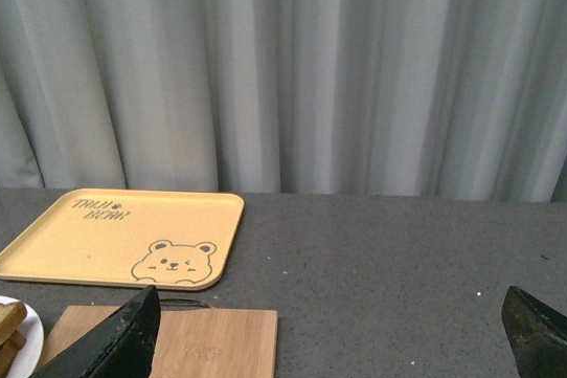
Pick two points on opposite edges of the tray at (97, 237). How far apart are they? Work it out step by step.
Physical span ~ 31.4 cm
Edges: (20, 235), (231, 242)
Apparent span = sqrt((231 - 20)**2 + (242 - 235)**2) = 211 px
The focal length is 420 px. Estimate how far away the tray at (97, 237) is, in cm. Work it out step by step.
Distance = focal length * physical span / apparent span = 420 * 31.4 / 211 = 62.5 cm
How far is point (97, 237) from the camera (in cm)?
61.9
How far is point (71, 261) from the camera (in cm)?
57.0
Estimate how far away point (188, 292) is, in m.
0.52
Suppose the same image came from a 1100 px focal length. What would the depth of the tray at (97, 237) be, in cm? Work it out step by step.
Distance = focal length * physical span / apparent span = 1100 * 31.4 / 211 = 163.7 cm
